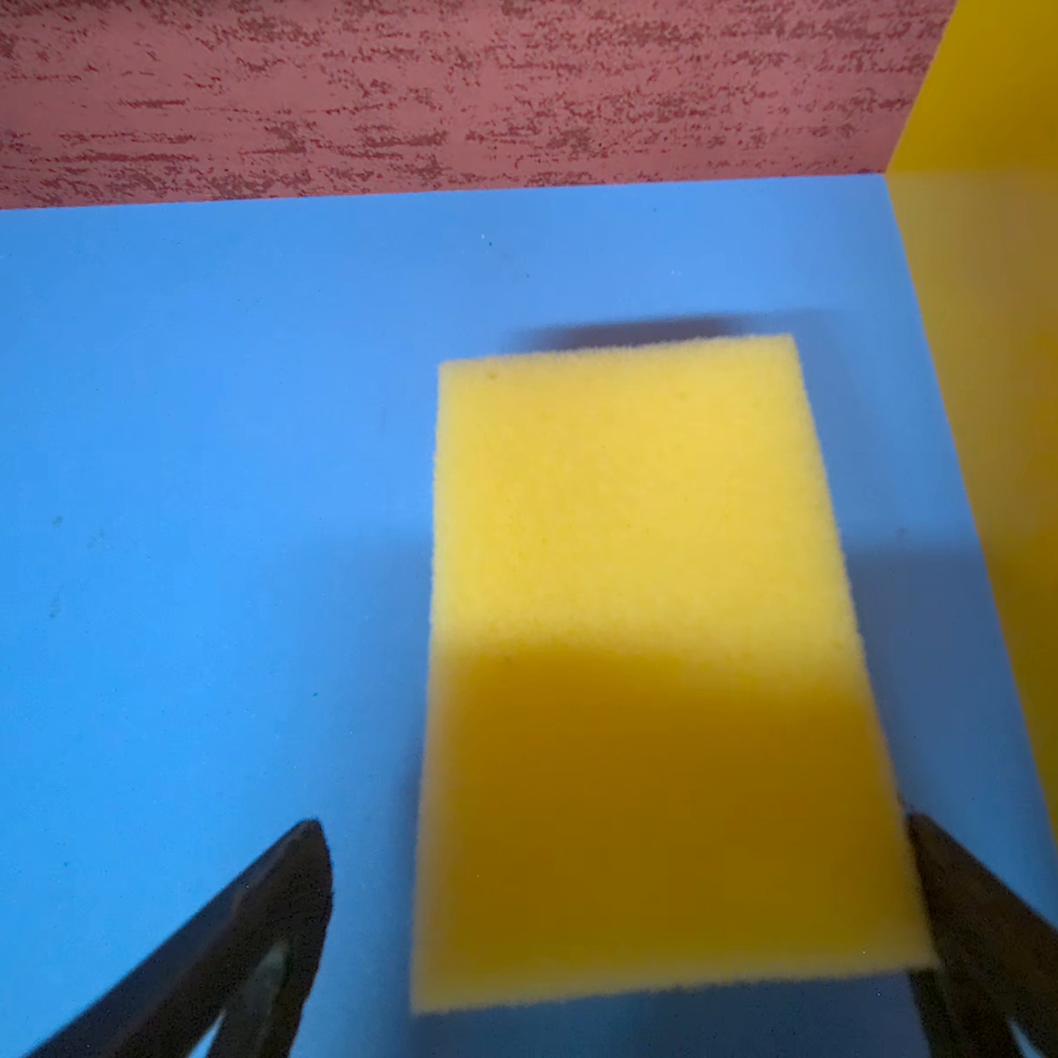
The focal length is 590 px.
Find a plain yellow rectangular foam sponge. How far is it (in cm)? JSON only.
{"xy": [661, 835], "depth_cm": 8.5}
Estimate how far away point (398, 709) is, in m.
0.12
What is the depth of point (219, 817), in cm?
11.6
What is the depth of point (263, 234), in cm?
17.2
